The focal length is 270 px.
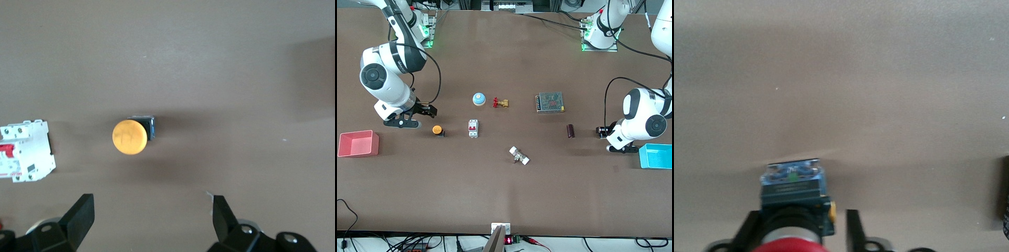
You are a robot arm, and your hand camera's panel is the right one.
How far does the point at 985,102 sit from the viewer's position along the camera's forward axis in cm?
17.4

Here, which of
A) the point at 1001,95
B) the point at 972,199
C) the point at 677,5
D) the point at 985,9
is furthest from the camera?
the point at 972,199

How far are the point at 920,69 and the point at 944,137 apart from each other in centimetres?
4.9

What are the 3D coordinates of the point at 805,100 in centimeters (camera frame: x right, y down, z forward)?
(-2.1, -1.5, 15.9)

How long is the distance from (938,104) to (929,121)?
0.038 feet

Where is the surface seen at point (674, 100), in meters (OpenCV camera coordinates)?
(-0.096, -0.014, 0.149)

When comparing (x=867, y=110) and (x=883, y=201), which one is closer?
(x=867, y=110)

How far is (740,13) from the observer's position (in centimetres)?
13.8

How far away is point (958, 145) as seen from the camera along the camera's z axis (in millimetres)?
183

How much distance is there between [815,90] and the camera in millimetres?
158

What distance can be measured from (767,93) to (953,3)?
11.4cm

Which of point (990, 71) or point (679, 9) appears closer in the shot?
point (679, 9)

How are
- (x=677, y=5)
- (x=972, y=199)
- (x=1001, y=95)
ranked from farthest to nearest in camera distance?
(x=972, y=199), (x=1001, y=95), (x=677, y=5)

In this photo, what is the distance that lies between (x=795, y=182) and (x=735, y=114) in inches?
2.11

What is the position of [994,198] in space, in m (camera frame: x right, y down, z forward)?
(0.110, 0.052, 0.203)

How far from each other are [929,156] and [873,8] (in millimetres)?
99

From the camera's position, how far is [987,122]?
7.08 inches

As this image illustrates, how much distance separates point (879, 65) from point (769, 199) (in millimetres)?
96

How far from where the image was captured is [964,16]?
153mm

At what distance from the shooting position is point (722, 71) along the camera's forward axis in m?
0.15

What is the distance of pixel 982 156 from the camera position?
18.9 cm

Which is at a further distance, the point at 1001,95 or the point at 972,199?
the point at 972,199

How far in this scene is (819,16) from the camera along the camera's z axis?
143 mm
